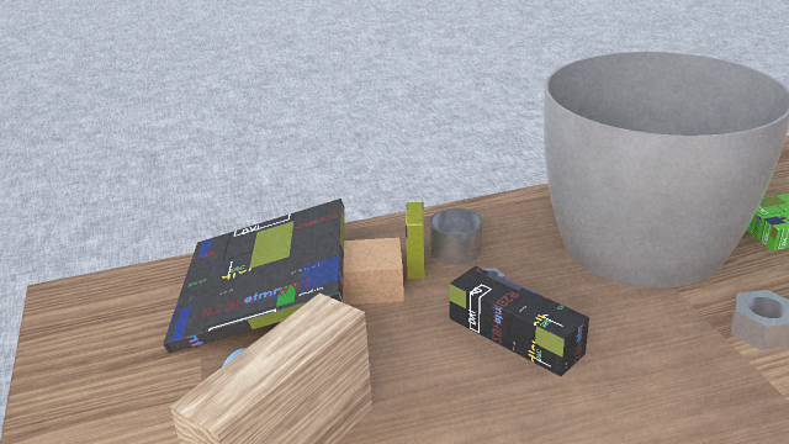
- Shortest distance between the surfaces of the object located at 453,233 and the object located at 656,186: 5.8 cm
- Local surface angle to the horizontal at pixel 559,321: 0 degrees
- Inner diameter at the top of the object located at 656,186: 17.0 cm
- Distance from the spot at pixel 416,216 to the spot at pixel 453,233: 3.7 cm
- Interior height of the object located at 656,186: 12.9 cm
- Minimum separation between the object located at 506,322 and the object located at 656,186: 7.6 cm
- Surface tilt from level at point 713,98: 87 degrees
